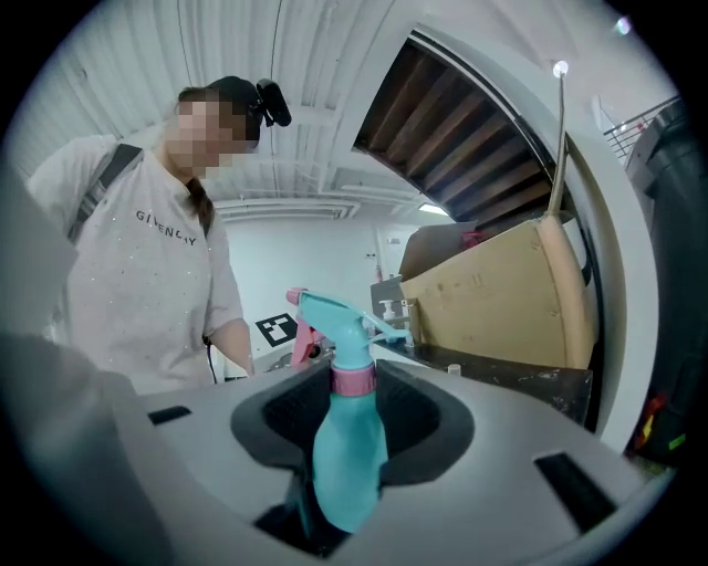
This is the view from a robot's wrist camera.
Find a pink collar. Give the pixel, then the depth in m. (354, 380), 0.09 metres
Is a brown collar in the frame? No.
